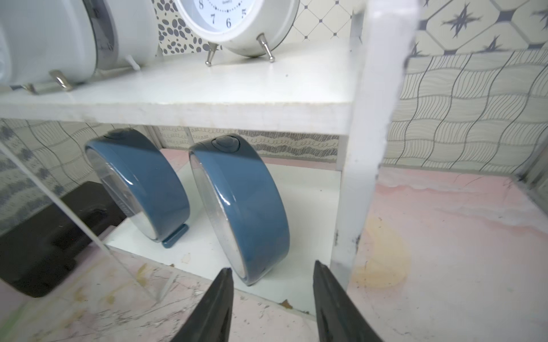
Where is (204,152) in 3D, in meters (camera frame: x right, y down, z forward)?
(-0.048, -0.010, 0.138)

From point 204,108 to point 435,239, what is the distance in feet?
1.576

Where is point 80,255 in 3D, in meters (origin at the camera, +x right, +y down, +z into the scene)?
(-0.432, 0.186, 0.433)

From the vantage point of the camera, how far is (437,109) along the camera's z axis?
47.6cm

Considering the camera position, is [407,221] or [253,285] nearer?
[253,285]

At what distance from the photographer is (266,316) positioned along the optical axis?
307 mm

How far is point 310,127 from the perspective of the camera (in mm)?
72

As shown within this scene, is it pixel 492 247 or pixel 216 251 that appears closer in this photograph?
pixel 216 251

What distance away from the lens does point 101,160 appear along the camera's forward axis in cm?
20.4

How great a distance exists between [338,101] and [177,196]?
0.607 ft

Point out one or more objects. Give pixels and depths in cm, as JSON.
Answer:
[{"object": "table", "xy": [444, 236], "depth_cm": 37.7}, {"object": "white two-tier shelf", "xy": [237, 113], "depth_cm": 7.9}]

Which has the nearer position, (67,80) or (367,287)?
(67,80)

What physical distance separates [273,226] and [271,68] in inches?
3.90

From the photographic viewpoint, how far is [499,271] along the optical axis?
320mm

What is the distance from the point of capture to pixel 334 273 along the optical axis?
110mm

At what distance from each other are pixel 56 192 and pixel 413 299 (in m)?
0.865

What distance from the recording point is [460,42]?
1.317ft

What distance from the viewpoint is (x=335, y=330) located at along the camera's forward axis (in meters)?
0.067
